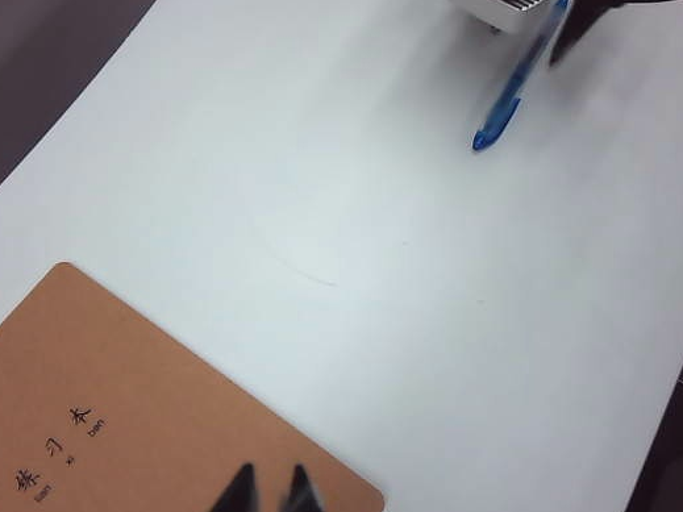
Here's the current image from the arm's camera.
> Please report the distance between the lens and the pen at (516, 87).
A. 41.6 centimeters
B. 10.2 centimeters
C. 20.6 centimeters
A.
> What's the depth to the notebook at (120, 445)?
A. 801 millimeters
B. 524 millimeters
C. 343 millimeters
C.
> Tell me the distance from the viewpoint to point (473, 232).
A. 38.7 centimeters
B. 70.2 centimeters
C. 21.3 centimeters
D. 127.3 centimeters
A.
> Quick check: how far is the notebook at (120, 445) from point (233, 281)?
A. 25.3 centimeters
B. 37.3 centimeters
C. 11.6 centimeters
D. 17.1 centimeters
C.
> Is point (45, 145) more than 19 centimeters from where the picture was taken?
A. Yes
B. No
A.
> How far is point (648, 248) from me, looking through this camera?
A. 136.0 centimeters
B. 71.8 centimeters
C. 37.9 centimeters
C.
